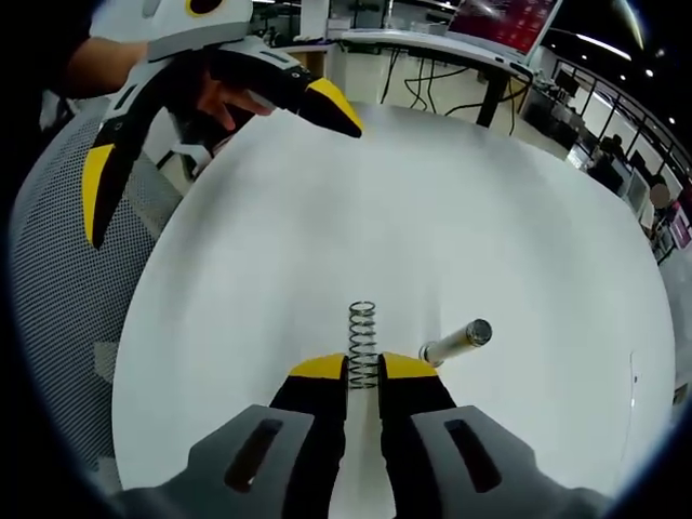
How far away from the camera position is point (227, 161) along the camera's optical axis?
0.227 meters

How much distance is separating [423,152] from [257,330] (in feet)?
0.837

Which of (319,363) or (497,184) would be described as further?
(497,184)

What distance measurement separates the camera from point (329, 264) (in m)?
0.158

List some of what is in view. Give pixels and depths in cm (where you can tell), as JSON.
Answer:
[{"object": "small wire spring", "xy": [363, 341]}, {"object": "short metal pin", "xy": [457, 341], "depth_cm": 8.5}]

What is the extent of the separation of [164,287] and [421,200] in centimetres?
23.5

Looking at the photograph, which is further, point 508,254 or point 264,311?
point 508,254

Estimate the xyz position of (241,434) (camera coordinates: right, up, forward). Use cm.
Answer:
(-3.1, -4.9, 4.2)

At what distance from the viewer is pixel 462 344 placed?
82 mm

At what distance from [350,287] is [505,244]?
0.147 m

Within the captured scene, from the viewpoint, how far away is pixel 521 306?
145 millimetres

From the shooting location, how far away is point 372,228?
17.8cm

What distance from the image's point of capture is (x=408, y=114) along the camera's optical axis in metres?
0.328

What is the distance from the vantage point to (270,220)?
0.582ft

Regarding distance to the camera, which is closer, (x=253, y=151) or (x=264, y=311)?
(x=264, y=311)

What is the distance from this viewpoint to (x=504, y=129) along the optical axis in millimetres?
2475

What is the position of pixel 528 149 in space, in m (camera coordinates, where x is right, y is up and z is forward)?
(0.345, 0.211, 0.327)
